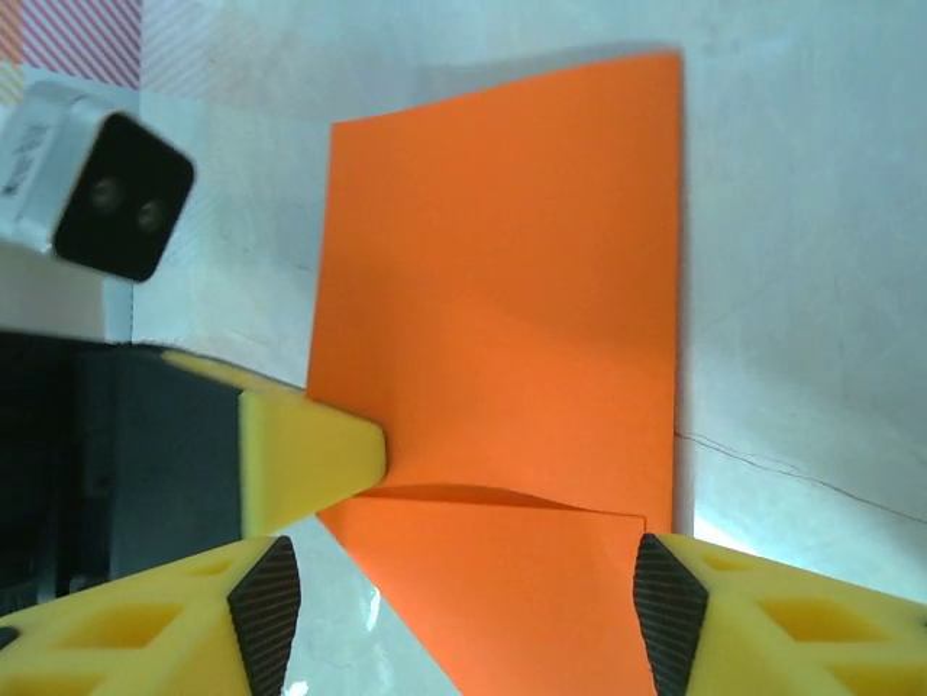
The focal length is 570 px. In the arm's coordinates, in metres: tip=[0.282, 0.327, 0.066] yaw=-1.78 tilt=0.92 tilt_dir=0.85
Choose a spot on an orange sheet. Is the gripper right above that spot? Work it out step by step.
Orange sheet: at (497, 305)
Going straight down, the gripper lands at: (638, 496)
Error right in the picture ~ -0.035 m
Error up in the picture ~ 0.044 m
Picture right, in the arm's axes = (cos(yaw), sin(yaw)) = (cos(-1.78), sin(-1.78)) = (-0.208, -0.978)
Picture up, in the arm's axes = (-sin(yaw), cos(yaw)) = (0.978, -0.208)
Move = error right * picture right + error up * picture up = -0.035 * (-0.208, -0.978) + 0.044 * (0.978, -0.208) = (0.050, 0.025) m
Target = tip + move = (0.282, 0.327) + (0.050, 0.025) = (0.332, 0.352) m
Distance to move = sqrt(0.050**2 + 0.025**2) = 0.056 m
Lined up (within 0.02 m)? 0.056 >= 0.02, so no
